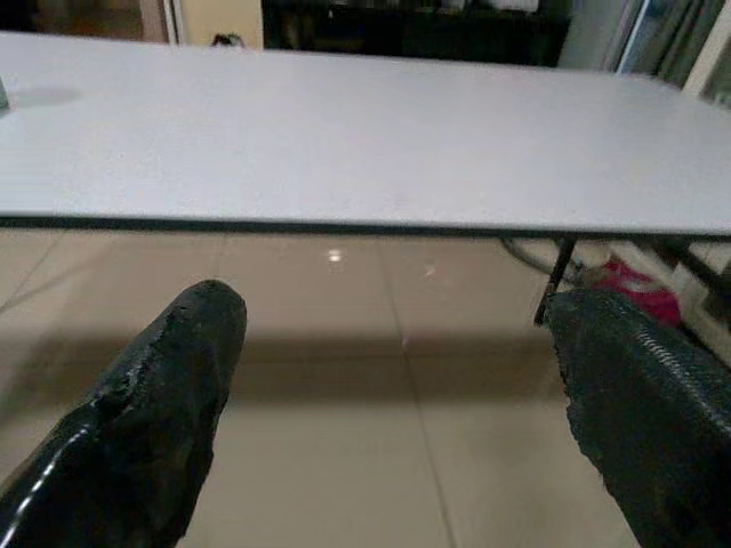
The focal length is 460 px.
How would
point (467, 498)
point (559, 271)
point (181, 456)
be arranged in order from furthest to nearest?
point (559, 271)
point (467, 498)
point (181, 456)

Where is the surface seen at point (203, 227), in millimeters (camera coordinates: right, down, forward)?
(-120, -32, 345)

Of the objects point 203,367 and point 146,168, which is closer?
point 203,367

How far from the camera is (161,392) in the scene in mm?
66

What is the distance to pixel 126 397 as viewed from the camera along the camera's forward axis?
6.2 cm

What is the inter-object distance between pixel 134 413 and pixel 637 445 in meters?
0.074

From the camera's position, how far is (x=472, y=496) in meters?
0.865

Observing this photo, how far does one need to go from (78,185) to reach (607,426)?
0.409m

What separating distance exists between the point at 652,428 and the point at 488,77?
0.877 meters

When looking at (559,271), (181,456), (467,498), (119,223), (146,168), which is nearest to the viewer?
(181,456)

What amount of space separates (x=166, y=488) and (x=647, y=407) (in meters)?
0.072

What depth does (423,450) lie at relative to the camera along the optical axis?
93.1 centimetres

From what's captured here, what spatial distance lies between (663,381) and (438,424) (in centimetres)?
97.1

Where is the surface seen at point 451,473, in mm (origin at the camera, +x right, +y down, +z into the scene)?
(168, 391, 896)

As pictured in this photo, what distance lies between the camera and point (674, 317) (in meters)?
1.127

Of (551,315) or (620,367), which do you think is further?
(551,315)

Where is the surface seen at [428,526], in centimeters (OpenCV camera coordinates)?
(11.3, 45.1, 81.7)

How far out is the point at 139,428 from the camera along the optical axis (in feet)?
0.203

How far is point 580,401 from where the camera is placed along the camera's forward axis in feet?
0.288

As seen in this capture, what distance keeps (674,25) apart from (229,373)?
1794 mm

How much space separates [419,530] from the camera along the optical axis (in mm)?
811

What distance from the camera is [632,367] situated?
0.238ft

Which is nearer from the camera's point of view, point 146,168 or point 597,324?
point 597,324
